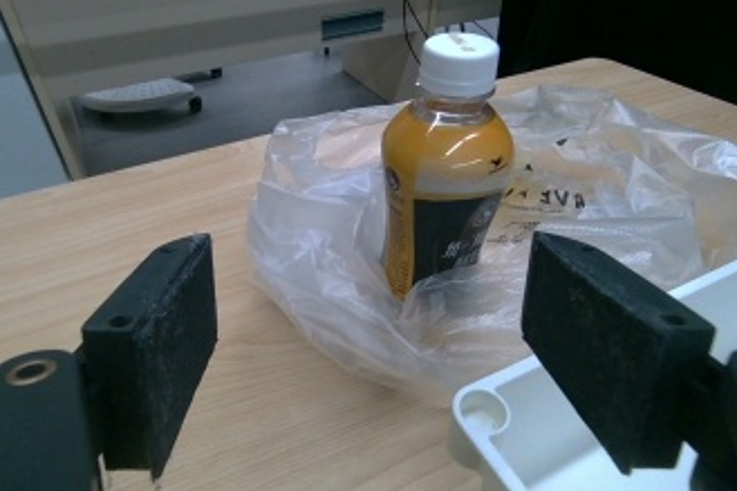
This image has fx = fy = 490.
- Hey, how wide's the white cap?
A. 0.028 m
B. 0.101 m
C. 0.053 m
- A.
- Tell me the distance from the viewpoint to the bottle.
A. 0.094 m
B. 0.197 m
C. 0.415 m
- B.
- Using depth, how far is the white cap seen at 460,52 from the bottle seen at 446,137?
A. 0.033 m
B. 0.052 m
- A.
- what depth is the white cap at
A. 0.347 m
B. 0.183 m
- B.
